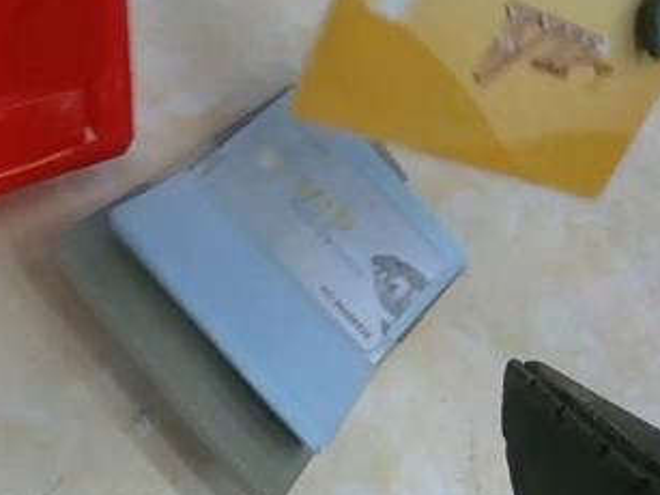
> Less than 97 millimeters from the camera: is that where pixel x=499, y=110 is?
Nope.
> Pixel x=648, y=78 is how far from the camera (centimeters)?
19.6 centimeters.
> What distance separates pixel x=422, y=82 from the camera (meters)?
0.171 meters.
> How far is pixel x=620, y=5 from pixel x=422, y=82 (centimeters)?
4.3 centimeters.
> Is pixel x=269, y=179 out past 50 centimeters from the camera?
Nope.
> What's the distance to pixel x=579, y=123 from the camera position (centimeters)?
19.3 centimeters.
